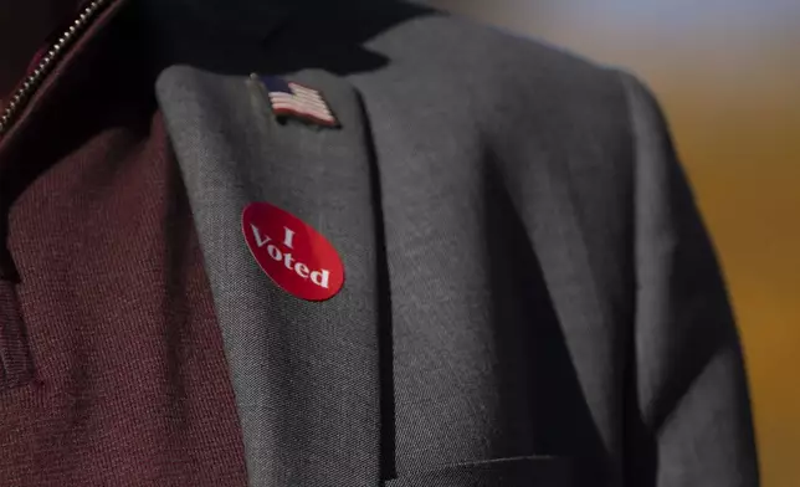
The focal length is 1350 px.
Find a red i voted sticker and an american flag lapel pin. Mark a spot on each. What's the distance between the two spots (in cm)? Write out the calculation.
Red i voted sticker: at (292, 252), depth: about 31.0 cm
American flag lapel pin: at (296, 101), depth: about 33.5 cm
Gap across the image: about 3.8 cm
Depth gap = 33.5 - 31.0 = 2.5 cm
Straight-line distance = sqrt(gap across the image^2 + depth gap^2) = sqrt(3.8^2 + 2.5^2) = 4.5 cm
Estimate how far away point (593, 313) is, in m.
0.351
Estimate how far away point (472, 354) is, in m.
0.317
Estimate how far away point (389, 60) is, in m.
0.375
